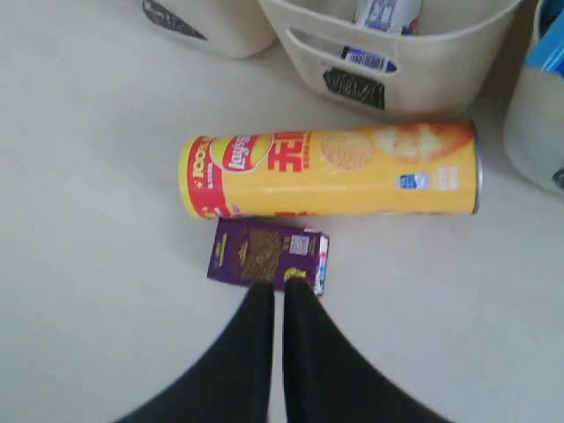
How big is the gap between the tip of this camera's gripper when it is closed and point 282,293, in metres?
0.02

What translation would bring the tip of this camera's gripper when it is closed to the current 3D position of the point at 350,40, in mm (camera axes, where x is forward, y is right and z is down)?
(131, 41, -120)

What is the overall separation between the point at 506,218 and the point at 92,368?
35.8 centimetres

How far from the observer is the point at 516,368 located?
11.48 inches

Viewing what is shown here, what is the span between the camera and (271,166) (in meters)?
0.31

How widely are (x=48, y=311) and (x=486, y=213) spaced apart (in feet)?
1.28

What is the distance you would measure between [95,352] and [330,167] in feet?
0.86

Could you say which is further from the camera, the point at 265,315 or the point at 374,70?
the point at 374,70

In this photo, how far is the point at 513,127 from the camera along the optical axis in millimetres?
301

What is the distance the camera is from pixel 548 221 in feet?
1.03

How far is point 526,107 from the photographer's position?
0.26 meters

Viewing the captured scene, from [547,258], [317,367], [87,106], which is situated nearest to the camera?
[317,367]

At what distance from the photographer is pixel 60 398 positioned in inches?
14.92

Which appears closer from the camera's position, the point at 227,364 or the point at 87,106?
the point at 227,364

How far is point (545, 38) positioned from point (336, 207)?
0.521 feet

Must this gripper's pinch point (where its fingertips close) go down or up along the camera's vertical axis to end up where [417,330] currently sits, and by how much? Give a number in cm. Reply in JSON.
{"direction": "down", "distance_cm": 6.6}

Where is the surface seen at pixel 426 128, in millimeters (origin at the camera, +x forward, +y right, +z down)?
(297, 99, -45)

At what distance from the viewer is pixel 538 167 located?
30.3 centimetres

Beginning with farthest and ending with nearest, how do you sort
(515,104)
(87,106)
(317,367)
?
(87,106) > (515,104) > (317,367)

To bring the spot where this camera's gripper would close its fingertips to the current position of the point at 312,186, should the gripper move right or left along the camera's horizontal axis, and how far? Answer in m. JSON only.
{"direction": "right", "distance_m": 0.023}

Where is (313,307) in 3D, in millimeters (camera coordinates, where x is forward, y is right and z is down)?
(98, 7, 26)

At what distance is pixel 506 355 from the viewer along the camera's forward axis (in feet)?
0.97

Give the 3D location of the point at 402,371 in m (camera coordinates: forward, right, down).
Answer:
(0.310, 0.086, 0.126)

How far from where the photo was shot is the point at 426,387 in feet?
0.99

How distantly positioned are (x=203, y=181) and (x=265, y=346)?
0.814 feet

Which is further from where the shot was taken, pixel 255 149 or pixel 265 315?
pixel 255 149

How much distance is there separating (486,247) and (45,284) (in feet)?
1.28
